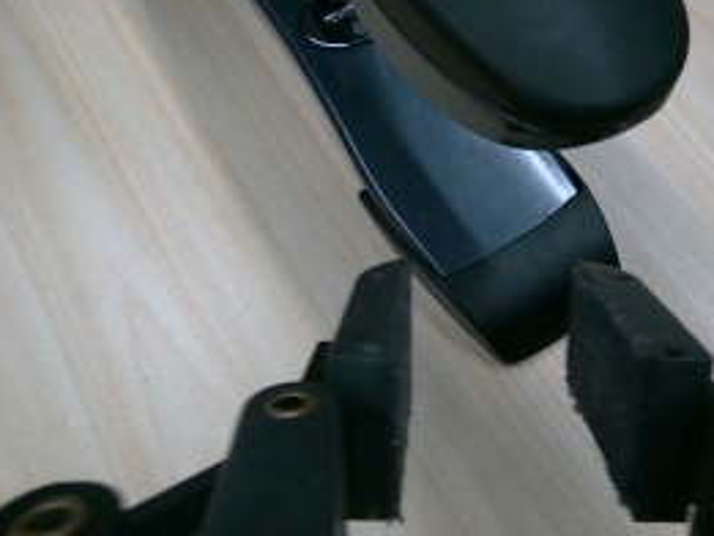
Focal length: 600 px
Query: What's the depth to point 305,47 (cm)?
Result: Approximately 17.1 centimetres
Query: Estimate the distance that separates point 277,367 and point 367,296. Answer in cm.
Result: Approximately 7.5 centimetres
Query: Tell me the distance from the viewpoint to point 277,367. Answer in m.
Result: Approximately 0.159 metres
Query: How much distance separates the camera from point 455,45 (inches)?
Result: Approximately 3.0 inches
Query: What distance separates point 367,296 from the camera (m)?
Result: Approximately 0.090 metres
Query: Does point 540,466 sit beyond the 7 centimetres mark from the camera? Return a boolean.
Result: True
